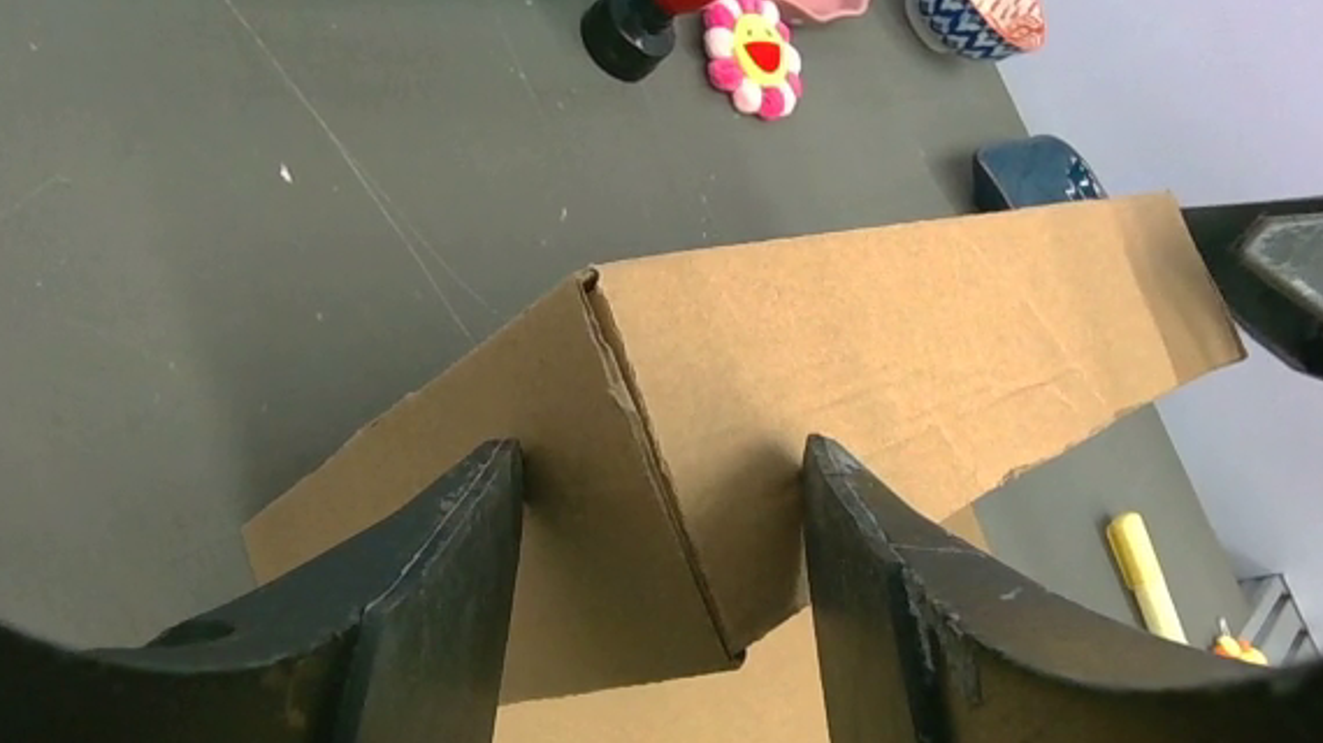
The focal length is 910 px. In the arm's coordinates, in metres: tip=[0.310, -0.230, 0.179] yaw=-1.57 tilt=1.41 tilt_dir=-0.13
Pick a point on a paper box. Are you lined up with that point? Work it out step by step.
Paper box: at (957, 349)
Where the gripper would land if it went straight down: (658, 462)
Error right in the image ≈ 0.065 m
Error up in the image ≈ 0.035 m
Image right, in the arm's axes = (cos(yaw), sin(yaw)) = (cos(-1.57), sin(-1.57)) = (0.001, -1.000)
Image up, in the arm's axes = (-sin(yaw), cos(yaw)) = (1.000, 0.001)
Move = error right * image right + error up * image up = 0.065 * (0.001, -1.000) + 0.035 * (1.000, 0.001) = (0.035, -0.065) m
New position = tip + move = (0.310, -0.230) + (0.035, -0.065) = (0.345, -0.295) m
Distance to move = sqrt(0.035^2 + (-0.065)^2) = 0.074 m
Lined up (within 0.02 m)? 0.074 >= 0.02, so no
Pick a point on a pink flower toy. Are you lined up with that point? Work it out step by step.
Pink flower toy: at (746, 35)
Where the gripper would land if it went straight down: (658, 462)
Error right in the image ≈ 0.155 m
Error up in the image ≈ 0.312 m
Image right, in the arm's axes = (cos(yaw), sin(yaw)) = (cos(-1.57), sin(-1.57)) = (0.001, -1.000)
Image up, in the arm's axes = (-sin(yaw), cos(yaw)) = (1.000, 0.001)
Move = error right * image right + error up * image up = 0.155 * (0.001, -1.000) + 0.312 * (1.000, 0.001) = (0.312, -0.155) m
New position = tip + move = (0.310, -0.230) + (0.312, -0.155) = (0.622, -0.385) m
Distance to move = sqrt(0.312^2 + (-0.155)^2) = 0.348 m
Lined up (within 0.02 m)? 0.348 >= 0.02, so no
